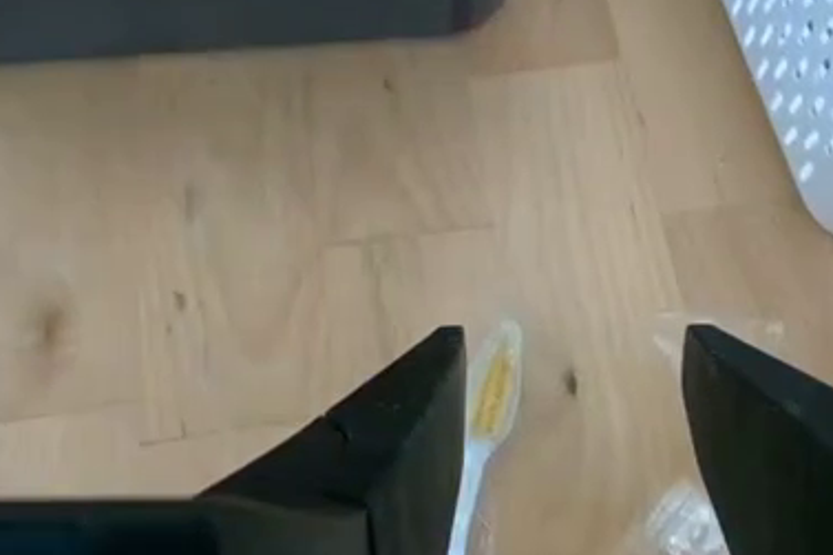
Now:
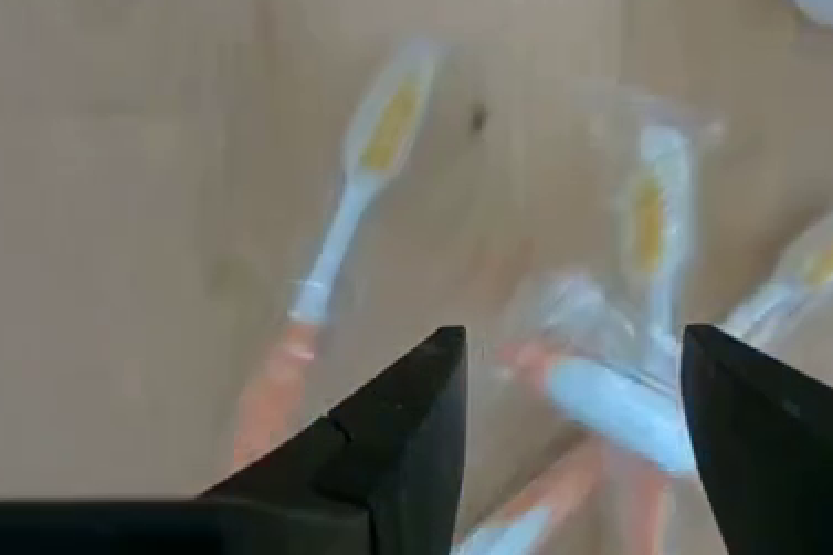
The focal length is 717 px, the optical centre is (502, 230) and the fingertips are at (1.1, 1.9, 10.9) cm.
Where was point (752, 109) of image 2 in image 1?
[817, 319]
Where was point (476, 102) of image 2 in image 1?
[567, 371]
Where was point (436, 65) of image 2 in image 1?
[523, 332]
